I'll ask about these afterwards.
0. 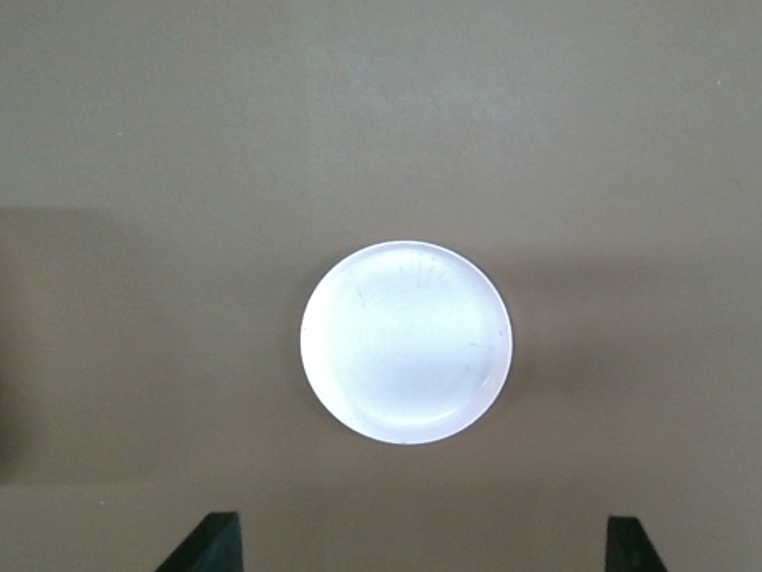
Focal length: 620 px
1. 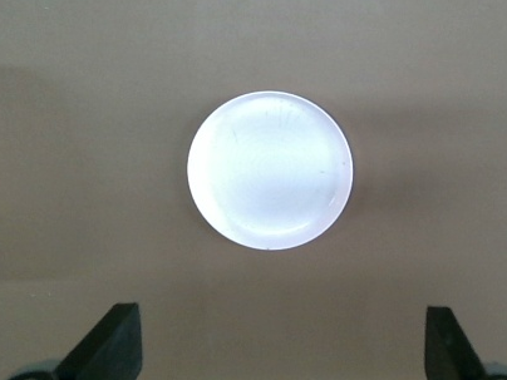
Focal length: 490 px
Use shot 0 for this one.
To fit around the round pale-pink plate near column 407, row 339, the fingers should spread 0.186 m.
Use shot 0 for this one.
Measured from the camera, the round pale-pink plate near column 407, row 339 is 0.559 m away.
